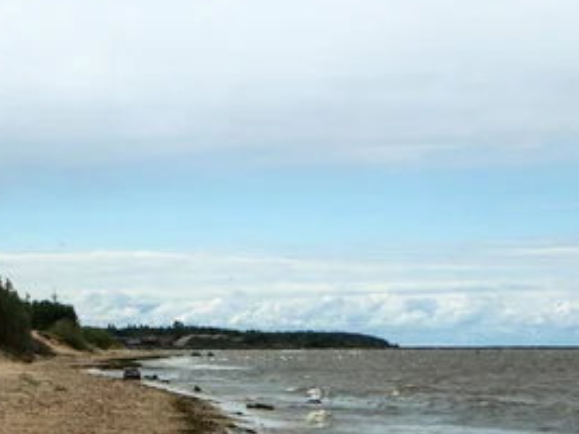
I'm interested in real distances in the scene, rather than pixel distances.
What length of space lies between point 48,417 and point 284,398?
94.9 ft

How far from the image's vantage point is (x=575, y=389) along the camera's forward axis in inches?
2838

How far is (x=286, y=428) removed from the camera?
37.1 meters

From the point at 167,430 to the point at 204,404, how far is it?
16.2 meters

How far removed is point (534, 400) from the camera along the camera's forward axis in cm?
5739

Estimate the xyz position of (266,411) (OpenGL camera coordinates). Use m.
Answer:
(-0.91, -7.89, -46.40)

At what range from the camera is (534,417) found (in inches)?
1750

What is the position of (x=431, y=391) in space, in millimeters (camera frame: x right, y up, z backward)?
(8268, -10223, -66680)

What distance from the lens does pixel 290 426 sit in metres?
38.2

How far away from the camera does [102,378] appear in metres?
66.2

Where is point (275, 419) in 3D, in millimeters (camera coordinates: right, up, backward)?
(-503, -7348, -41391)

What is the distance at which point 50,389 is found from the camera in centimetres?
4524

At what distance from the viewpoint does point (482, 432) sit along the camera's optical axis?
37.2 meters

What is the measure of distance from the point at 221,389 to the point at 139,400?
22384 mm

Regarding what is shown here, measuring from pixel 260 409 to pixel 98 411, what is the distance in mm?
13206

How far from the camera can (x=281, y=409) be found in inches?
1909
